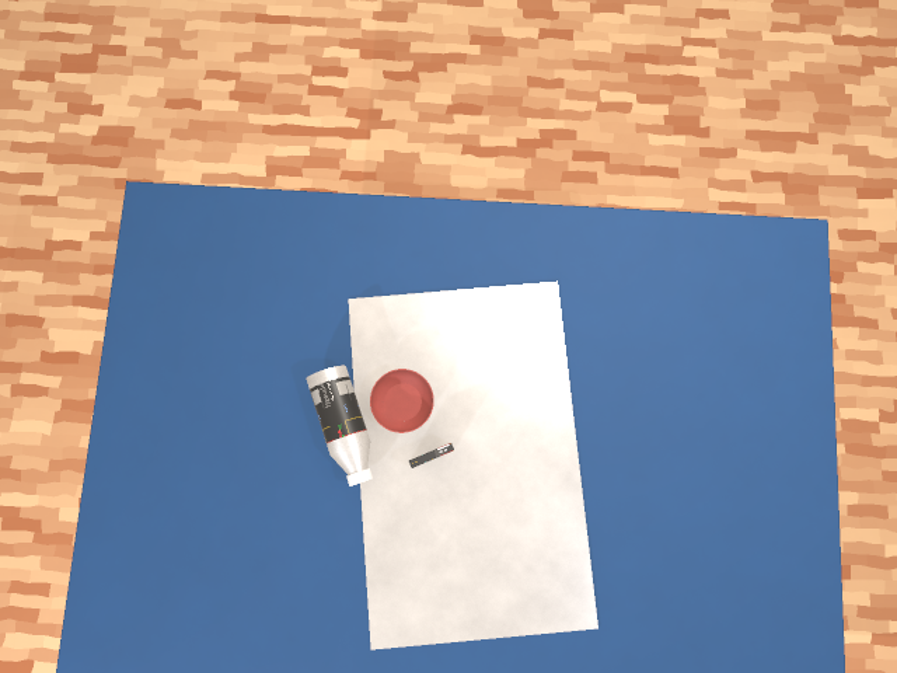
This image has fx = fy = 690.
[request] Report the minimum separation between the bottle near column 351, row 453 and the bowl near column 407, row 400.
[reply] 13mm
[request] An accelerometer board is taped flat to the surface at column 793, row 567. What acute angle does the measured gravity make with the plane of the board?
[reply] 90°
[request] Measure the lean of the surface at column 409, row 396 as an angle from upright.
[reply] 89°
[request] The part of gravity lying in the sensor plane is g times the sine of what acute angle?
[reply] 10°
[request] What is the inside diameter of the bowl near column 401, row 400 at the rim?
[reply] 78mm
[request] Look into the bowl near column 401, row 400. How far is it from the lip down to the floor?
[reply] 23mm
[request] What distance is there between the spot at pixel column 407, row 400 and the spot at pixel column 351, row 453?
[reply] 104mm
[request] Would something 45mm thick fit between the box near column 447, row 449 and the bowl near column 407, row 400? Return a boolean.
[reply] false
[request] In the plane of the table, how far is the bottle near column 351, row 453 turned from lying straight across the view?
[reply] 71°
